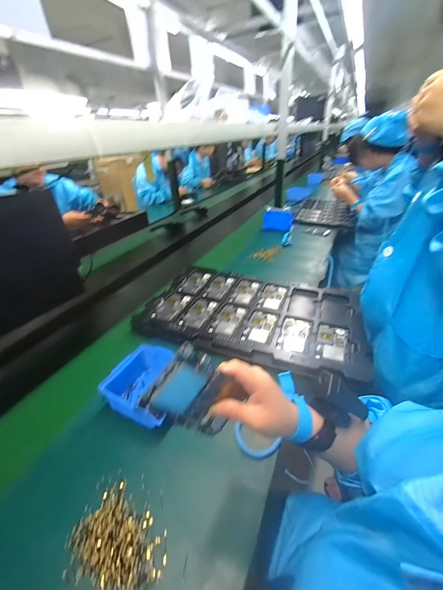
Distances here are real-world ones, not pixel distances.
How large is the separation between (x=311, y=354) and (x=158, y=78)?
1.573m

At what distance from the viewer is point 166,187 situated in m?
1.860

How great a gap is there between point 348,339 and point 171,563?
19.82 inches

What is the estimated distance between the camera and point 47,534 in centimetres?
32.8

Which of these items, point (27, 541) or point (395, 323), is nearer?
point (27, 541)

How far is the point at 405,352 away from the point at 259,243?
2.476 feet

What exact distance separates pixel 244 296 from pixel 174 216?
92.1 centimetres

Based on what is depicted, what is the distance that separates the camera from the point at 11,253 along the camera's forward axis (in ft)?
2.025

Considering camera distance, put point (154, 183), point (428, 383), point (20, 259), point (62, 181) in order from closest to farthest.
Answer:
point (428, 383) → point (20, 259) → point (62, 181) → point (154, 183)

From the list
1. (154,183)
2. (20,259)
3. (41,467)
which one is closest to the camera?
(41,467)

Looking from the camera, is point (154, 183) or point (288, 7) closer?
point (288, 7)

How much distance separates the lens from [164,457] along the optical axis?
1.344 feet

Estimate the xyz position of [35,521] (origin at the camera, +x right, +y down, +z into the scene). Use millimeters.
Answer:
(-243, 296, 336)

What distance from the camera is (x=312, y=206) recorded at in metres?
1.662

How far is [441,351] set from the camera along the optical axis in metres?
0.432

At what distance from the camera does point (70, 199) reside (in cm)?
149.1

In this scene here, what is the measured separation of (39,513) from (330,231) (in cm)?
129.9

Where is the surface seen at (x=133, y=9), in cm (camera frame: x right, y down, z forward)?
(-40.8, -133.0, 119.7)

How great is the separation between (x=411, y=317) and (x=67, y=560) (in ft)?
2.044

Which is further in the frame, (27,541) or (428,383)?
(428,383)

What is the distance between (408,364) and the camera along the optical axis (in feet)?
1.538

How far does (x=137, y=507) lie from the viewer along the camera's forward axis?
355mm

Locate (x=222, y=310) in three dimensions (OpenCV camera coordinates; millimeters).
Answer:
(3, 42, 698)
